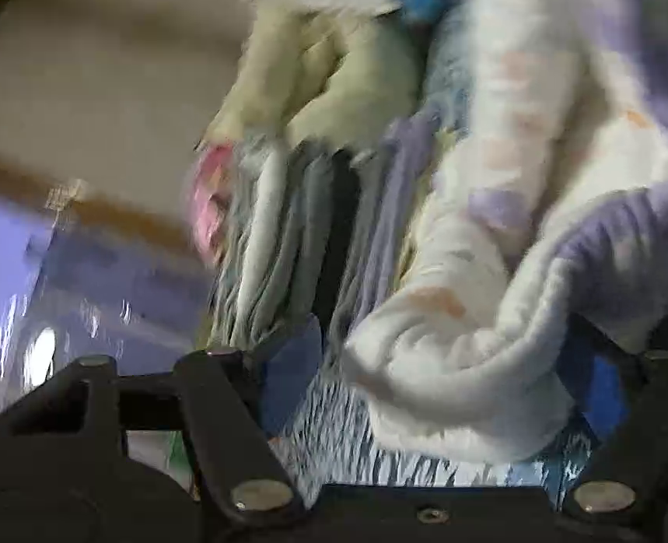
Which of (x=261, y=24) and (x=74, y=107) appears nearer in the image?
(x=261, y=24)

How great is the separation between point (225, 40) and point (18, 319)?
1292mm

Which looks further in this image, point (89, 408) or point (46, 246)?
point (46, 246)

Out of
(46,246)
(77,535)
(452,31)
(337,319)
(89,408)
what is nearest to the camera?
(77,535)

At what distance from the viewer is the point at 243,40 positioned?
2047 mm

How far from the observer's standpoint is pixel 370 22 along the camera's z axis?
1003 mm

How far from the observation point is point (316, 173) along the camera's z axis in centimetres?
58.7

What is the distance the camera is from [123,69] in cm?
206.3

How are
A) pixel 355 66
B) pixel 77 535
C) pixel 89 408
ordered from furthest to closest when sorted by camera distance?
pixel 355 66 → pixel 89 408 → pixel 77 535

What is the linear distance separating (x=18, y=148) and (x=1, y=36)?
57.3cm

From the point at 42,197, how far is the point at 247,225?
5.630 ft

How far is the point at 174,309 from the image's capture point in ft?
6.20

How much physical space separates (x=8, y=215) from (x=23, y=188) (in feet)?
0.44

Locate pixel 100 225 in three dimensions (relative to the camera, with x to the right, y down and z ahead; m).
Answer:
(-0.857, -0.142, 2.002)

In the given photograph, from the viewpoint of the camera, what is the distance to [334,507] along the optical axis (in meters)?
0.07

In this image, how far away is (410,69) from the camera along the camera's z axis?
1.03 meters

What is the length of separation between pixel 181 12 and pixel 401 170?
5.819 ft

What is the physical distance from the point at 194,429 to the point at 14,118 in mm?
2342

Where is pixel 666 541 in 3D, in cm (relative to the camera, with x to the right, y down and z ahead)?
(3.4, 3.1, 5.1)

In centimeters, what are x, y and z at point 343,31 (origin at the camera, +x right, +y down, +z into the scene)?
(0.8, -44.3, 101.8)

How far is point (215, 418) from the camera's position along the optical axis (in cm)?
8.2

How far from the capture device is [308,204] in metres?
0.58
